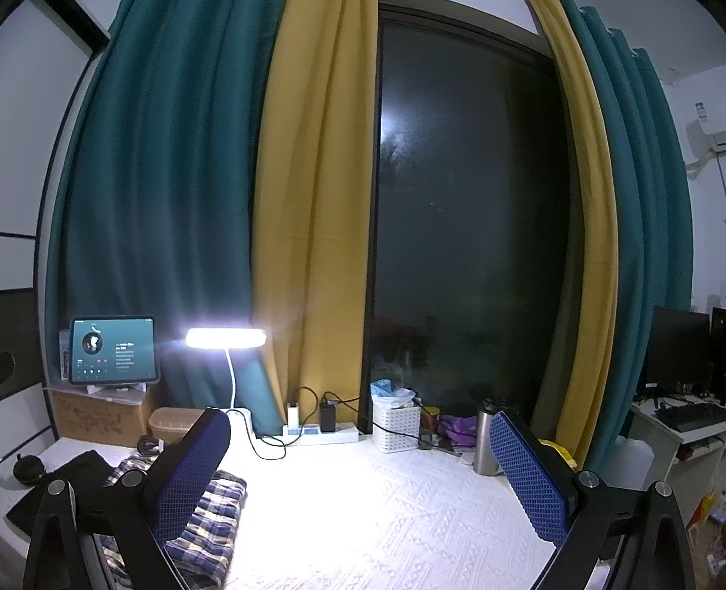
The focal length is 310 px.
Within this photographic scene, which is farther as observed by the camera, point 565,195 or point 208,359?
point 565,195

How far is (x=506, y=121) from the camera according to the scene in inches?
32.51

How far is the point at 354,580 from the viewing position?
0.287 m

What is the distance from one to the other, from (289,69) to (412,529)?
3.083 feet

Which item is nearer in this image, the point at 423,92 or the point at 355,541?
the point at 355,541

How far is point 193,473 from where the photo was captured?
7.1cm

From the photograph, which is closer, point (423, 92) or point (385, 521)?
point (385, 521)

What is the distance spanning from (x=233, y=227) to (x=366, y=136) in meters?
0.337

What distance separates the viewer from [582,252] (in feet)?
2.428

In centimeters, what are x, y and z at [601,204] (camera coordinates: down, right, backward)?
(-27.1, 66.6, -65.7)

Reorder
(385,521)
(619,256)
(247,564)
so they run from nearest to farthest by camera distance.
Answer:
(247,564) → (385,521) → (619,256)

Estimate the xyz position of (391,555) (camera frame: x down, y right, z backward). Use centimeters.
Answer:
(38.3, 4.5, -33.9)

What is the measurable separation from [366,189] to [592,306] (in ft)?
2.181

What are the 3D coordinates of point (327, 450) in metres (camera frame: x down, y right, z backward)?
(0.367, -0.083, -0.668)

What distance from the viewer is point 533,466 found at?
7.2 centimetres

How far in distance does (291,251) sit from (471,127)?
0.659 meters

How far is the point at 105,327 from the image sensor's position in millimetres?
567

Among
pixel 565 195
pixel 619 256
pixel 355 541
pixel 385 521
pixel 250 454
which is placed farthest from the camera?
pixel 565 195

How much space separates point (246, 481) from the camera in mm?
502

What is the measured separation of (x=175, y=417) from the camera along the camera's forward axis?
0.613 m

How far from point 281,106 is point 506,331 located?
2.781 ft

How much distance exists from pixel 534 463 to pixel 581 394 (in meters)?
0.850

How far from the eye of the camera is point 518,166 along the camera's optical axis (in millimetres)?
844
